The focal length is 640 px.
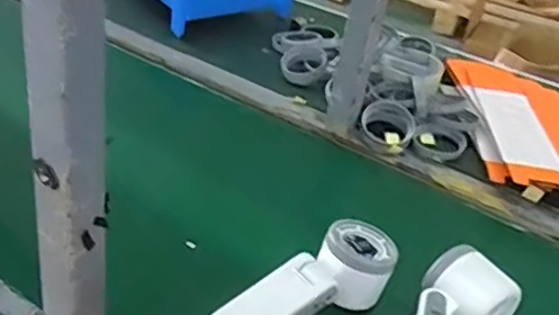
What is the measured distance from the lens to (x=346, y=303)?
21.22 inches

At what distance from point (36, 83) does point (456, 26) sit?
2625 millimetres

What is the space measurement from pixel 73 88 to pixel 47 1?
47 mm

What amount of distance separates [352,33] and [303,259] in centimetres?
27.4

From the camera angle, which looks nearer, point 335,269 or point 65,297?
point 65,297

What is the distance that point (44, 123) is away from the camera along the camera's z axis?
322 mm

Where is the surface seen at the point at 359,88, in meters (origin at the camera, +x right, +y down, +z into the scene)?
(0.088, -0.079, 0.736)

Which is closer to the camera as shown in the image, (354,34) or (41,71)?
(41,71)

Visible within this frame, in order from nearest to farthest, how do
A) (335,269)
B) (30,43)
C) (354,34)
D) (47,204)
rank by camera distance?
(30,43) → (47,204) → (335,269) → (354,34)

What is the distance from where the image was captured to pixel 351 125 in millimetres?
759

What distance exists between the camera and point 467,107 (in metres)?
0.798

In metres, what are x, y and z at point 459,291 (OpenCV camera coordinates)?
(0.140, 0.105, 0.543)

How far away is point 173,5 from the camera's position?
90.1 cm

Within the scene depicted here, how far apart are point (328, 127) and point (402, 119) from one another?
88mm

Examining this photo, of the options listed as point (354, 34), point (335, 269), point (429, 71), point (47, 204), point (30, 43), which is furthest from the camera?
point (429, 71)

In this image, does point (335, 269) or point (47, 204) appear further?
point (335, 269)

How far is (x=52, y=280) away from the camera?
15.17 inches

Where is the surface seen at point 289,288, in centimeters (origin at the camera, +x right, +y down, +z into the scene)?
(0.6, 10.3, 51.9)

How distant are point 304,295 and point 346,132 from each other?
285 millimetres

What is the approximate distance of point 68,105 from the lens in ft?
1.017

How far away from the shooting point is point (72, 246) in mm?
363

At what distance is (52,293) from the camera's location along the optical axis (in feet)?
1.286
